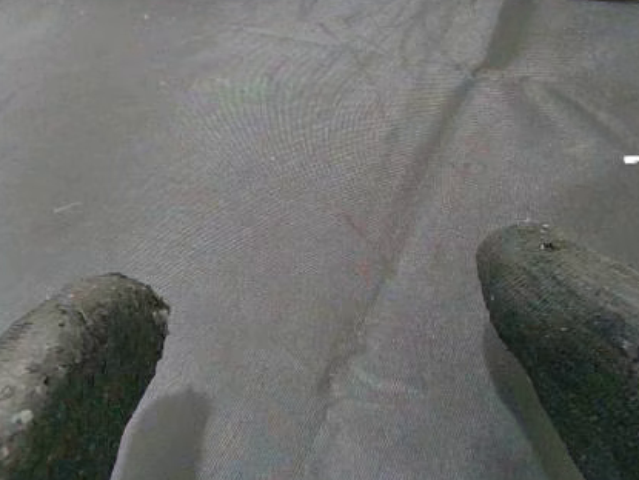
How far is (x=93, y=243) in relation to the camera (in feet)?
0.54

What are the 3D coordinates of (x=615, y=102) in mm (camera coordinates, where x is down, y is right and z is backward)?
(-40, 85, -183)

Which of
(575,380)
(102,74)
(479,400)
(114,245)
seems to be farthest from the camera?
(102,74)

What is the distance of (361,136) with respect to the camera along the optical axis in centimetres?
18.1

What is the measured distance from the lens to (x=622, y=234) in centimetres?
15.0

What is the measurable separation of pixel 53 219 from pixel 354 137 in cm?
8.8

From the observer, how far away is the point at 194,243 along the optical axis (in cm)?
16.1

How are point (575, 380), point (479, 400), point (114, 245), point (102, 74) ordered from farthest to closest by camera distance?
point (102, 74) → point (114, 245) → point (479, 400) → point (575, 380)

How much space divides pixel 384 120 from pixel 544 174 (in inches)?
1.87

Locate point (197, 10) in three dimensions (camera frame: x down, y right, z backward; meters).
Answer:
(-0.087, -0.046, -0.234)

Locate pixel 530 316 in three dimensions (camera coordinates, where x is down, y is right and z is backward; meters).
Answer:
(0.010, 0.028, -0.086)

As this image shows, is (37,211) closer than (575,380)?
No

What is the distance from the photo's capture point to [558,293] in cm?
7.9

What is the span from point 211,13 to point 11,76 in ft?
0.25

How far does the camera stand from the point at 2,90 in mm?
216

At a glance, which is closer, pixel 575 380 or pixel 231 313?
pixel 575 380

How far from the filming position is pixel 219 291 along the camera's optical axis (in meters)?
0.15

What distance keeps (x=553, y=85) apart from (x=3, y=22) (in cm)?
20.8

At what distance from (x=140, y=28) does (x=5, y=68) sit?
52 mm

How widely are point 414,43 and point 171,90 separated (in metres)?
0.08

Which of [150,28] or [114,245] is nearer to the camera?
[114,245]

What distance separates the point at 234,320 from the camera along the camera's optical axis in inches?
5.67

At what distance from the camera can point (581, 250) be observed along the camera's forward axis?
87 mm
